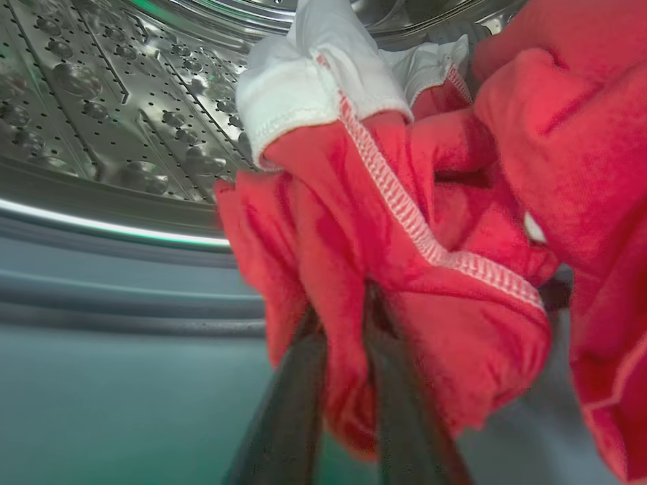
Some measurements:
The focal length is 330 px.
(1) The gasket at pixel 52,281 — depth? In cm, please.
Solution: 11.0 centimetres
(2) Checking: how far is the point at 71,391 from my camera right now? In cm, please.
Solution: 9.9 centimetres
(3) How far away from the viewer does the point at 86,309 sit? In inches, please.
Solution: 4.4 inches
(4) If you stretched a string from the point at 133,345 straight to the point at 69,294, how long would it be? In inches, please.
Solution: 1.1 inches
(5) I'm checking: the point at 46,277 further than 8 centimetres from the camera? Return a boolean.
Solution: true
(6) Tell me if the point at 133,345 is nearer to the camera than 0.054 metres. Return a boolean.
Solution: false
